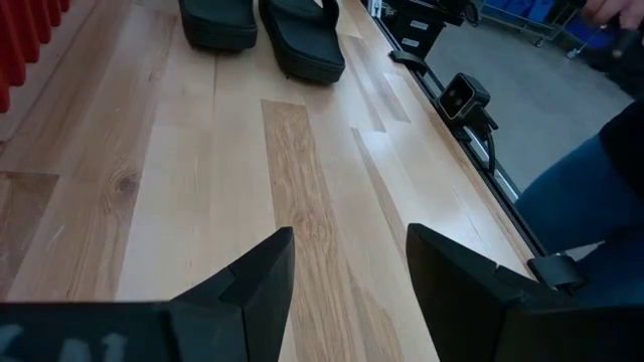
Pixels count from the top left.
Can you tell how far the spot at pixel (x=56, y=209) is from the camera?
Looking through the camera, the spot at pixel (x=56, y=209) is about 18.4 cm away.
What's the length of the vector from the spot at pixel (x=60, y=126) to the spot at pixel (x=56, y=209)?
The Euclidean distance from the spot at pixel (x=60, y=126) to the spot at pixel (x=56, y=209) measures 7.4 cm.
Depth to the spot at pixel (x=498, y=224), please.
The depth of the spot at pixel (x=498, y=224) is 30.9 cm.
